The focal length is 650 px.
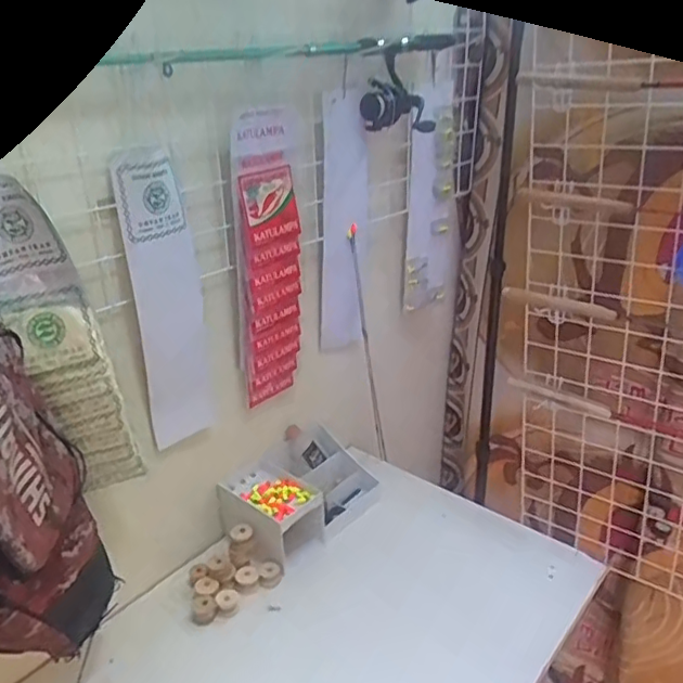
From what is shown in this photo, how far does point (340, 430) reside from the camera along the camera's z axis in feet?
3.832

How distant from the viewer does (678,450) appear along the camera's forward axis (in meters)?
1.096

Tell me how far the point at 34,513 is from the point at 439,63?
0.904 metres

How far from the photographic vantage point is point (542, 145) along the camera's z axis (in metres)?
1.052

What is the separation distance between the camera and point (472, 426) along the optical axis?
4.740ft

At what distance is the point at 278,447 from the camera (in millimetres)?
1054

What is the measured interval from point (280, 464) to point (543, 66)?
2.454 feet

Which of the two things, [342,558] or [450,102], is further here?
[450,102]

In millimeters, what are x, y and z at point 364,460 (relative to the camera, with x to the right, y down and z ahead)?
(42, 215, 1168)

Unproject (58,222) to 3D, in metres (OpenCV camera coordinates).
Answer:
(-0.314, -0.131, 0.715)

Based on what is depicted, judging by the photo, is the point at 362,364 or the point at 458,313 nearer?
the point at 362,364

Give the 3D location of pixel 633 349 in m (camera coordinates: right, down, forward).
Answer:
(0.504, 0.014, 1.114)

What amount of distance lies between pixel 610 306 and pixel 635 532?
45.3cm

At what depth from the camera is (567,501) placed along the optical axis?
4.151 feet

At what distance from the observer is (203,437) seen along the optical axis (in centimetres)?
94.6

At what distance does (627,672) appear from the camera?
132.5 cm

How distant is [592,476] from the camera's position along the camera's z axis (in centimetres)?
121.7

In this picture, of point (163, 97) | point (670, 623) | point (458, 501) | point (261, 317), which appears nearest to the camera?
point (163, 97)

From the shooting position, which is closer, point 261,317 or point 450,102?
point 261,317

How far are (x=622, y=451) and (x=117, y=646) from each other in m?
0.893

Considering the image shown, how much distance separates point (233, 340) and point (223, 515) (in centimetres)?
28.0

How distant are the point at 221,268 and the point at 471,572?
560mm

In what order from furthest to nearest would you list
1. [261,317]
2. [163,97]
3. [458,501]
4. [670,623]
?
[670,623]
[458,501]
[261,317]
[163,97]
